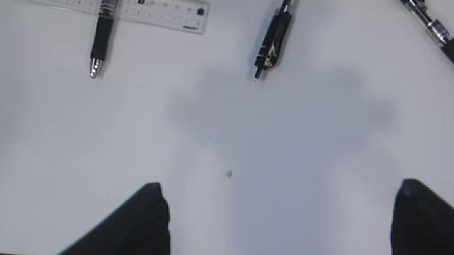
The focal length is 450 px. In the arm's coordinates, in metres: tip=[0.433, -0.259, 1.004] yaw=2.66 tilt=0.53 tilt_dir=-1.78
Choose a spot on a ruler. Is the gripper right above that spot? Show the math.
Ruler: pixel (161, 6)
Where the gripper would land: (316, 157)
Error right in the image ~ -0.127 m
Error up in the image ~ 0.125 m
Image right, in the arm's axes = (cos(yaw), sin(yaw)) = (cos(2.66), sin(2.66)) = (-0.886, 0.463)
Image up, in the arm's axes = (-sin(yaw), cos(yaw)) = (-0.463, -0.886)
Move = error right * image right + error up * image up = -0.127 * (-0.886, 0.463) + 0.125 * (-0.463, -0.886) = (0.055, -0.170) m
New position = tip + move = (0.433, -0.259) + (0.055, -0.170) = (0.488, -0.429) m
Length of the move = sqrt(0.055**2 + (-0.170)**2) = 0.179 m
Lined up (within 0.02 m)? 0.179 >= 0.02, so no
